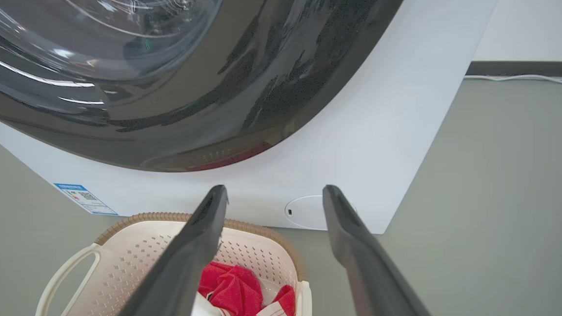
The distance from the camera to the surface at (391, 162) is 260 mm.
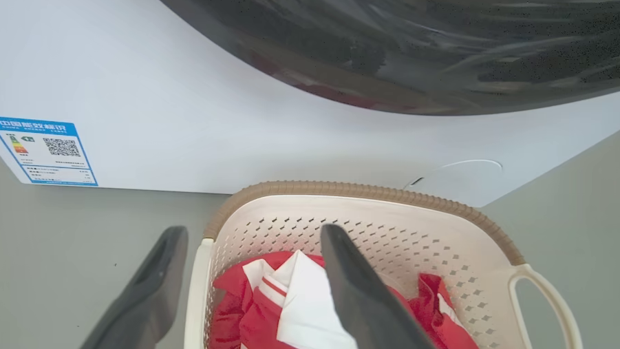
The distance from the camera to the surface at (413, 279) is 412 mm.
